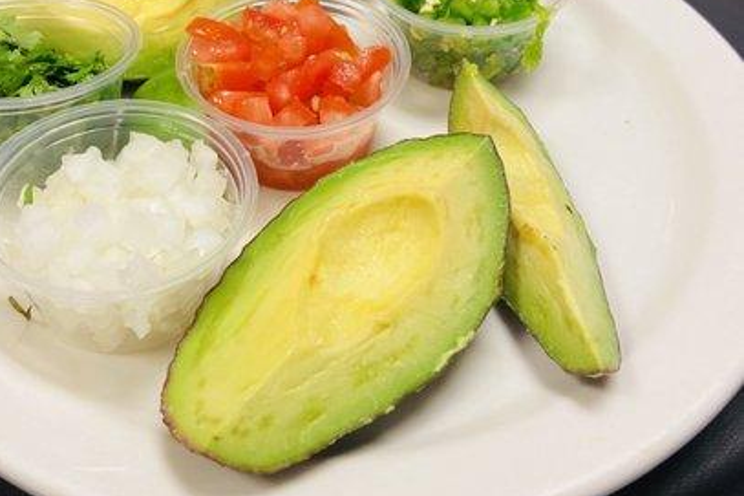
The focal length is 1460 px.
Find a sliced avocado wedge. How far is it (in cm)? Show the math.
Pixel: (342, 304)
Edge pixels: (189, 447), (499, 161)
Span in the image = sqrt((499 - 189)^2 + (447 - 161)^2) = 422 px
True span ≈ 9.4 cm
Depth = focal length * true span / span in the image = 1460 * 9.4 / 422 = 32.5 cm
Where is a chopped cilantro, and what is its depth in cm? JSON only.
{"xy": [17, 64], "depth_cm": 39.7}
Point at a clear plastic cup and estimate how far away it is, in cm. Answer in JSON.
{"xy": [110, 138], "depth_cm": 39.2}
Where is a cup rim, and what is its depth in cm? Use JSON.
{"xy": [85, 114], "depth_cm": 38.7}
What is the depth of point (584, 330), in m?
0.327
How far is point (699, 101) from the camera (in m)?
0.406
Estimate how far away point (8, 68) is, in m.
0.395
